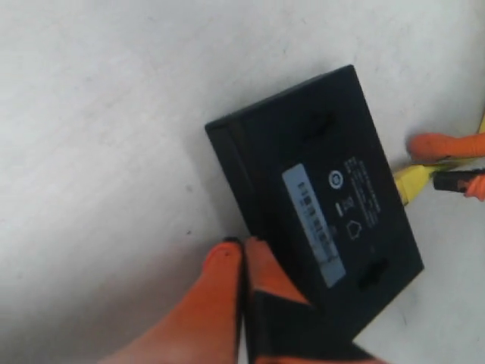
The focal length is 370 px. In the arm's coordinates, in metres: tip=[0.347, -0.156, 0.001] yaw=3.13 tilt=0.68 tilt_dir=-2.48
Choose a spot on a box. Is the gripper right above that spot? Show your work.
Box: at (317, 174)
Spot straight below the gripper: (227, 258)
Error right in the picture ≈ 0.019 m
Error up in the picture ≈ 0.028 m
Picture right, in the arm's axes = (cos(yaw), sin(yaw)) = (cos(3.13), sin(3.13)) = (-1.000, 0.012)
Picture up, in the arm's axes = (-sin(yaw), cos(yaw)) = (-0.012, -1.000)
Move = error right × picture right + error up × picture up = 0.019 × (-1.000, 0.012) + 0.028 × (-0.012, -1.000) = (-0.019, -0.028) m
New position = tip + move = (0.347, -0.156) + (-0.019, -0.028) = (0.328, -0.184) m
Distance to move = √((-0.019)² + (-0.028)²) = 0.034 m
Lined up (within 0.02 m)? 0.034 ≥ 0.02, so no
